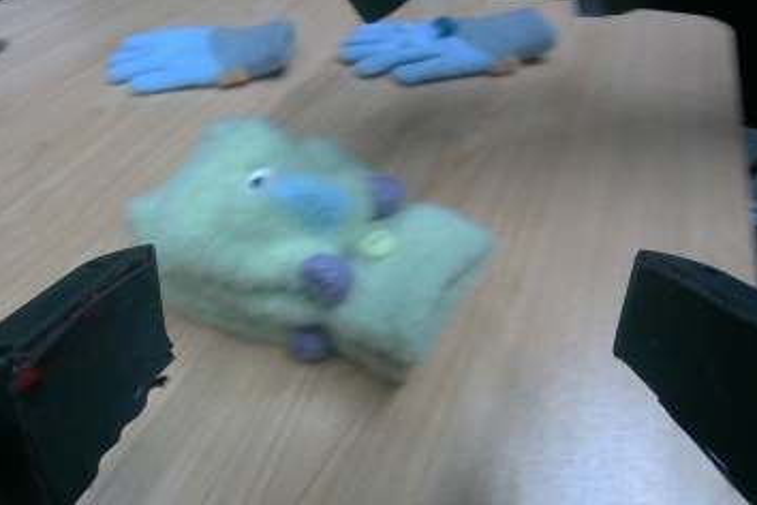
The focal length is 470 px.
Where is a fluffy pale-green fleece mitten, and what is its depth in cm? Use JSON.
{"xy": [326, 268], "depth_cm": 14.1}
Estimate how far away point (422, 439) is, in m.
0.144
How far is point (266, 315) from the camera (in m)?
0.158
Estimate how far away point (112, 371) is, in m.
0.065
